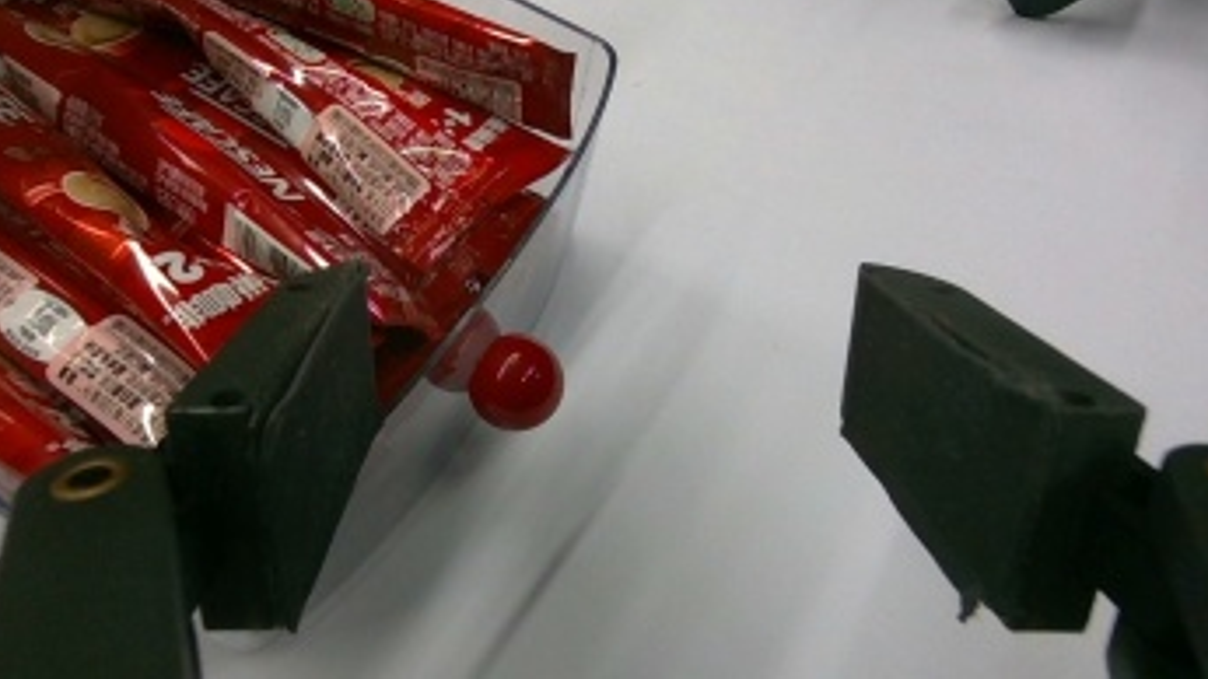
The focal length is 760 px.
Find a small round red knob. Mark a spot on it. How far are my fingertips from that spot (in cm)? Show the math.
Where the fingertips would meet: pixel (614, 309), depth ≈ 11.4 cm
Small round red knob: pixel (516, 386), depth ≈ 13.2 cm
Ahead = object depth - fingertip depth = 13.2 - 11.4 = 1.8 cm
Right of the fingertips ≈ -1.5 cm
Down from the fingertips ≈ 1.5 cm
Straight-line distance = √(ahead² + right² + down²) = √(1.8² + (-1.5)² + 1.5²) = 2.8 cm
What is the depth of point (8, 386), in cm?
10.8
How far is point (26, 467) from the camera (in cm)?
10.0
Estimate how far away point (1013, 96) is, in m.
0.23
